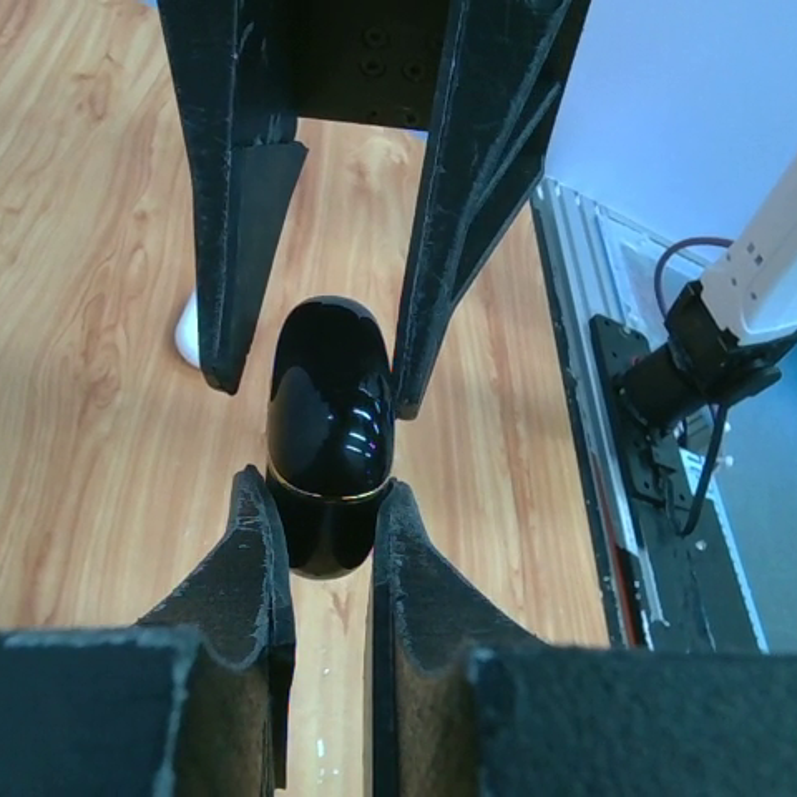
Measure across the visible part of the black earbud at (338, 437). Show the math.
Actual size ~ 2.3 cm
Edge pixels: (268, 437), (392, 437)
Apparent size = 392 - 268 = 124 px
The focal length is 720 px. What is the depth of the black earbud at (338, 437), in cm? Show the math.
Distance from the camera = focal length * actual size / apparent size = 720 * 2.3 / 124 = 13.4 cm
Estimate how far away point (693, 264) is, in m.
0.884
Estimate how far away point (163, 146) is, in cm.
54.5
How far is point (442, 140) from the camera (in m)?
0.125
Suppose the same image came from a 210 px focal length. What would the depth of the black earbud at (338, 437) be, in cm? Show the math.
Distance from the camera = focal length * actual size / apparent size = 210 * 2.3 / 124 = 3.9 cm
